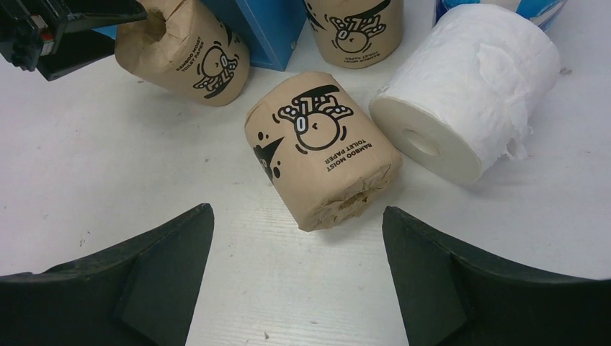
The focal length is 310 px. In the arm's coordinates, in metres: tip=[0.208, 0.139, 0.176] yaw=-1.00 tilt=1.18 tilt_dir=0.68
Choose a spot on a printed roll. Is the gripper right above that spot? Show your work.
Printed roll: pixel (320, 147)
Going straight down, the gripper lands at: (346, 240)
Error right in the picture ≈ -0.004 m
Error up in the picture ≈ 0.063 m
Picture right, in the arm's axes = (cos(yaw), sin(yaw)) = (cos(-1.00), sin(-1.00)) = (0.540, -0.841)
Picture up, in the arm's axes = (-sin(yaw), cos(yaw)) = (0.841, 0.540)
Move = error right × picture right + error up × picture up = -0.004 × (0.540, -0.841) + 0.063 × (0.841, 0.540) = (0.051, 0.037) m
New position = tip + move = (0.208, 0.139) + (0.051, 0.037) = (0.259, 0.176) m
Length of the move = √(0.051² + 0.037²) = 0.063 m
Lined up (within 0.02 m)? 0.063 ≥ 0.02, so no
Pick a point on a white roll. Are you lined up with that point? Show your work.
White roll: pixel (461, 100)
Going straight down, the gripper lands at: (346, 240)
Error right in the picture ≈ 0.099 m
Error up in the picture ≈ 0.085 m
Picture right, in the arm's axes = (cos(yaw), sin(yaw)) = (cos(-1.00), sin(-1.00)) = (0.540, -0.841)
Picture up, in the arm's axes = (-sin(yaw), cos(yaw)) = (0.841, 0.540)
Move = error right × picture right + error up × picture up = 0.099 × (0.540, -0.841) + 0.085 × (0.841, 0.540) = (0.125, -0.037) m
New position = tip + move = (0.208, 0.139) + (0.125, -0.037) = (0.333, 0.102) m
Length of the move = √(0.125² + (-0.037)²) = 0.130 m
Lined up (within 0.02 m)? 0.130 ≥ 0.02, so no
